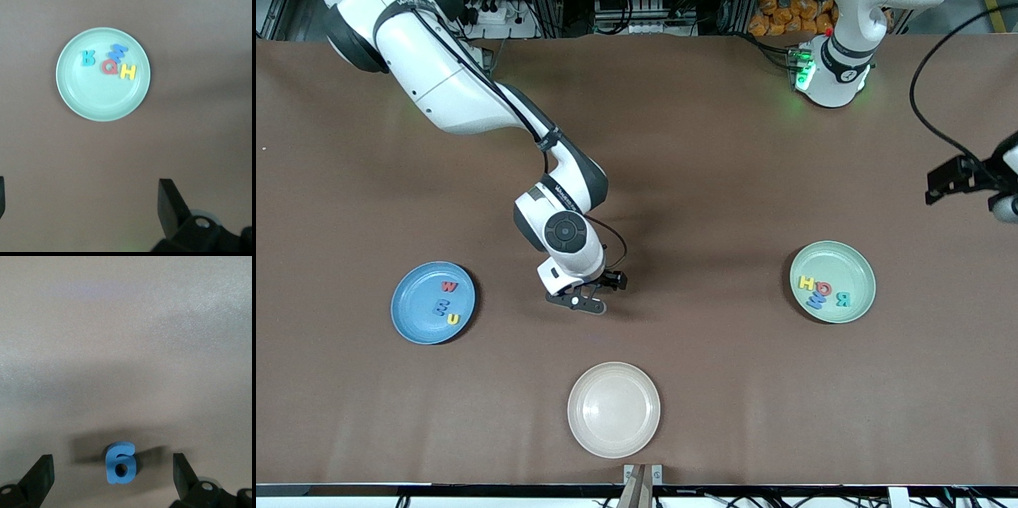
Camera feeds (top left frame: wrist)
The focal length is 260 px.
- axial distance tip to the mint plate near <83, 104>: 419 millimeters
